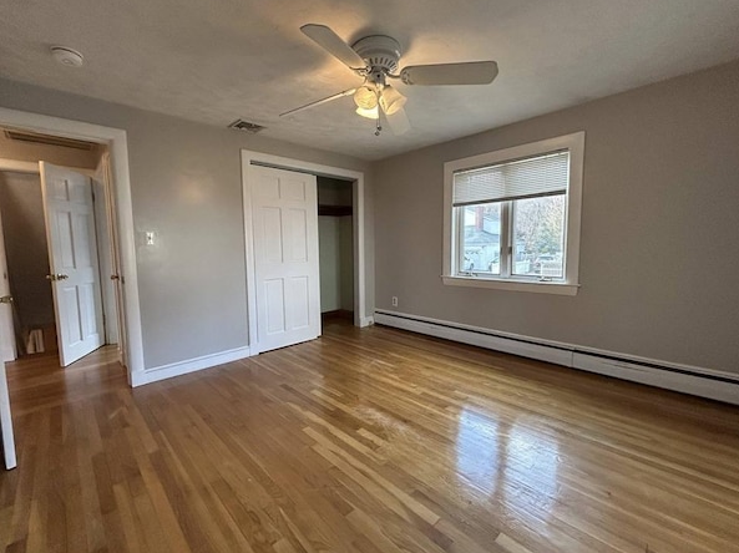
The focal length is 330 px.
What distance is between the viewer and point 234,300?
11.5ft

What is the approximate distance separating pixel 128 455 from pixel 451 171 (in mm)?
3930

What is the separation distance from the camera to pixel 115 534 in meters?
1.38

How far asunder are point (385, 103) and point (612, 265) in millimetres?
2387

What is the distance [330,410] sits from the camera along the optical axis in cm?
246

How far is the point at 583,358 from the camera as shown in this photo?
10.4 feet

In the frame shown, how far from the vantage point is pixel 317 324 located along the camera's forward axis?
4.41 m

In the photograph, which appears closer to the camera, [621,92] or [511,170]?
[621,92]

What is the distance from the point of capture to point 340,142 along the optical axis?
3912mm

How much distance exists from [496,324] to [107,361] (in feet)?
14.0

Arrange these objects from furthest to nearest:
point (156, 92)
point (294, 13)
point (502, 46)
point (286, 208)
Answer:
point (286, 208) → point (156, 92) → point (502, 46) → point (294, 13)

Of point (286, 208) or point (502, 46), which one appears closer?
point (502, 46)

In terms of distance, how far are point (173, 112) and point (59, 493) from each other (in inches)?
112

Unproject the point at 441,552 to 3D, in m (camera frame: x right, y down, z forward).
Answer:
(0.28, 1.10, 1.34)

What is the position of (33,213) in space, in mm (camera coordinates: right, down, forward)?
(-3980, -745, 3791)

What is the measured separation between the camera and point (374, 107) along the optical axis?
2119mm

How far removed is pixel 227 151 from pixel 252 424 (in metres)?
2.62

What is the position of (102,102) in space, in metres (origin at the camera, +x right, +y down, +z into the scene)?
(-2.16, -1.41, 2.61)

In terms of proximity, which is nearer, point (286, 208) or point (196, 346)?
point (196, 346)

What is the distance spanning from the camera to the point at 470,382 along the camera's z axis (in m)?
2.94

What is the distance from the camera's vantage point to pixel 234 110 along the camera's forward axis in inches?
113

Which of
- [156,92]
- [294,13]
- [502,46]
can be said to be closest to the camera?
[294,13]

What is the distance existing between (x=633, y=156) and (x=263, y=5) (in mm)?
2943
